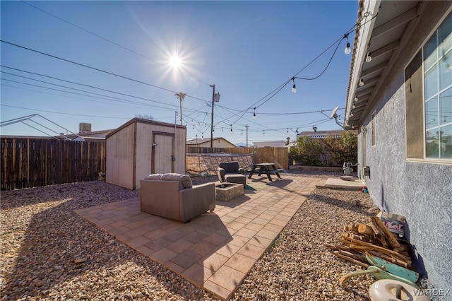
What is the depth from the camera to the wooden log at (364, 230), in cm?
228.2
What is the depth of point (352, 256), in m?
2.107
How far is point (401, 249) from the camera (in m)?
2.086
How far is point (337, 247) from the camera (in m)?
2.312
